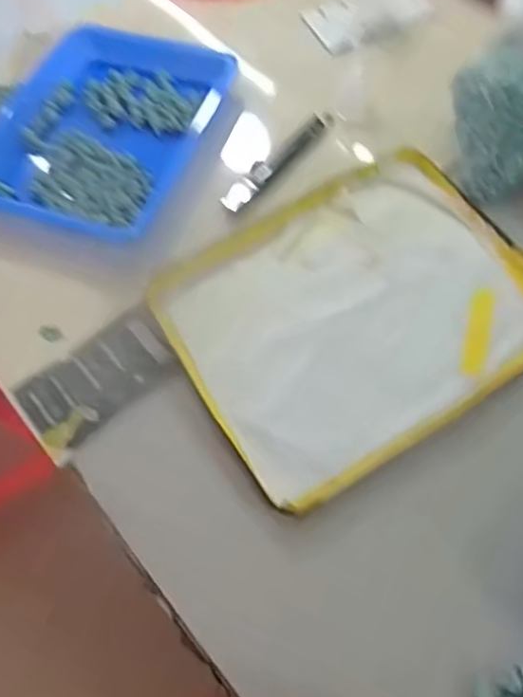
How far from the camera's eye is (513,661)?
316mm

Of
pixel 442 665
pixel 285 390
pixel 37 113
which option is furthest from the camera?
pixel 37 113

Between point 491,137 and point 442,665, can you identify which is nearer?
point 442,665

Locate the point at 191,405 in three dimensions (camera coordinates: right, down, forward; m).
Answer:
(-0.047, 0.038, 0.413)

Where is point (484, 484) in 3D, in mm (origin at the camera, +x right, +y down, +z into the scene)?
(136, 83, 363)

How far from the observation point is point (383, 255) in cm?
44.6

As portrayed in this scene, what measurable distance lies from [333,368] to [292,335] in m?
0.038

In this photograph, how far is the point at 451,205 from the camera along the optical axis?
1.497 ft

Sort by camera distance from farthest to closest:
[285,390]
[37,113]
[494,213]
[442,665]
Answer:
[37,113] > [494,213] > [285,390] > [442,665]

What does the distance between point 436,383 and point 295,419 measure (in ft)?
0.316

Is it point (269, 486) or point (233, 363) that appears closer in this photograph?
point (269, 486)

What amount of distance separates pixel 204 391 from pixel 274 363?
5.1 cm

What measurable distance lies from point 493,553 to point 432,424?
0.084m

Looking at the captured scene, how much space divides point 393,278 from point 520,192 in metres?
0.125

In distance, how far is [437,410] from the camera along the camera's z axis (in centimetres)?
38.8

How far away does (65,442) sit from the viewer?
1.338ft

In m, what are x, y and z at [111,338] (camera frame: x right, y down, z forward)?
(-0.107, -0.007, 0.443)

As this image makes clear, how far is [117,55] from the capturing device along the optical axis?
56.1 centimetres

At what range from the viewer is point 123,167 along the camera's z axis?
0.509 metres

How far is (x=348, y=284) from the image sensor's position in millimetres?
440

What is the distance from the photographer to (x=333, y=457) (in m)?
0.377

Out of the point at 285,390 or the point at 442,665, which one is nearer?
the point at 442,665

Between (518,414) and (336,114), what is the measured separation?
0.988ft
